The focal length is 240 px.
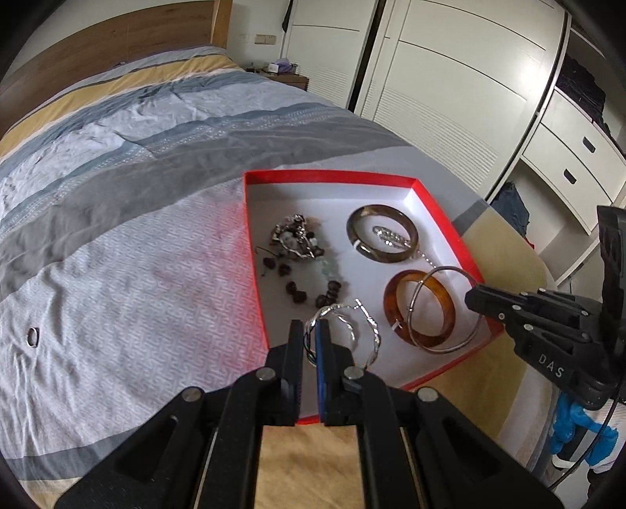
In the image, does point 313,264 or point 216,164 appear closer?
point 313,264

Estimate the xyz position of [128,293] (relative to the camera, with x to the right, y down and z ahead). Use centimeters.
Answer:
(-14.5, 2.4, 15.2)

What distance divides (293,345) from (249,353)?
7.3 centimetres

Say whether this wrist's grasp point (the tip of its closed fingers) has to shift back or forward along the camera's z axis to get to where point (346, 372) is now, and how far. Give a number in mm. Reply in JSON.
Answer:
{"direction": "back", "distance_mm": 55}

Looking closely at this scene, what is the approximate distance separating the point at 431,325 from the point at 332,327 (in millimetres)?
94

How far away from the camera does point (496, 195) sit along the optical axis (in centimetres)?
87.7

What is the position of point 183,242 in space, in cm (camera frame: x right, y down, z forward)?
(-11.1, -1.8, 19.0)

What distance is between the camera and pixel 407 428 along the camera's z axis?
0.059 meters

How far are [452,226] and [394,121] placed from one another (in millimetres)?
1127

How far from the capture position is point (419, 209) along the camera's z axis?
26.6cm

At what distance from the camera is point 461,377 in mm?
163

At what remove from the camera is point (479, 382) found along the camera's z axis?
0.160 meters

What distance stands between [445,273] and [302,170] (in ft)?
0.612

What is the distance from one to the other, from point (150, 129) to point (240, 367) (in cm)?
46.7

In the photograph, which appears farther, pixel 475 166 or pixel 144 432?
pixel 475 166

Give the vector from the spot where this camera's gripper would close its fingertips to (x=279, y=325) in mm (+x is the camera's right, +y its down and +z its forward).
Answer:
(-22, 10, 38)

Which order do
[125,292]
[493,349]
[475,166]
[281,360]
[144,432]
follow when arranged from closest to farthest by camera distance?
[144,432]
[281,360]
[125,292]
[493,349]
[475,166]

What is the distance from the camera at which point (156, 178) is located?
0.240 m

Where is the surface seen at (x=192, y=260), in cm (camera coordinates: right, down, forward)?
(-9.7, -0.3, 18.2)

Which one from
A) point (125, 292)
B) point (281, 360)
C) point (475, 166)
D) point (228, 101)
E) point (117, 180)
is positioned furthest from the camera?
point (475, 166)

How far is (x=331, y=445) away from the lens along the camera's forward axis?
0.402 feet

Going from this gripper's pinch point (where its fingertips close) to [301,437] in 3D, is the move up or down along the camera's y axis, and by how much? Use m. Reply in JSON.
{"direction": "down", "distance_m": 0.076}

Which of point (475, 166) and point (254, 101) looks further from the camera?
point (475, 166)

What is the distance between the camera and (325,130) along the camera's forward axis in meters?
0.401

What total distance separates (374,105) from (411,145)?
903 mm

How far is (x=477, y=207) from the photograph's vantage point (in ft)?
1.144

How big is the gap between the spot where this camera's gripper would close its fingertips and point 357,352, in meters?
0.062
